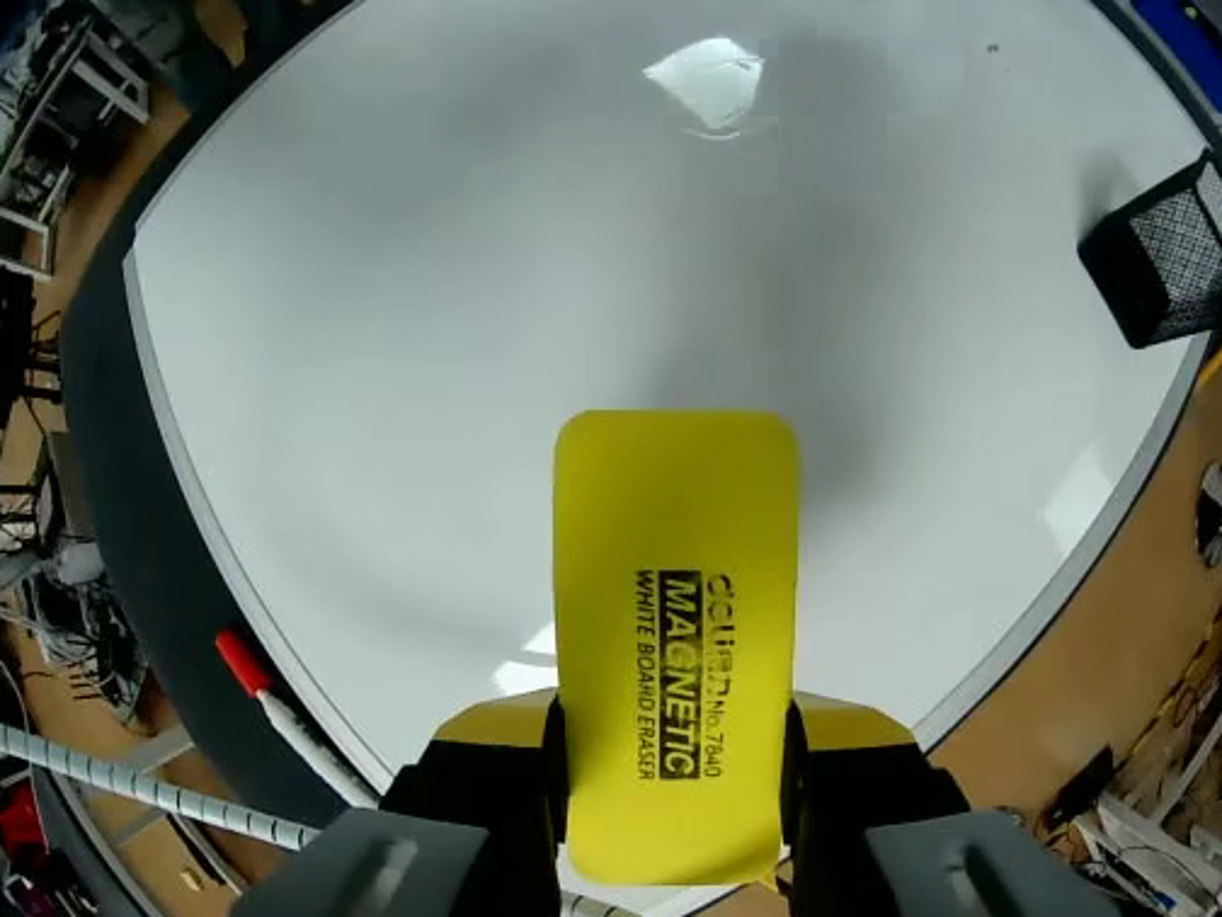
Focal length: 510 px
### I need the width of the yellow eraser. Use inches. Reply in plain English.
The yellow eraser is roughly 1.7 in across.

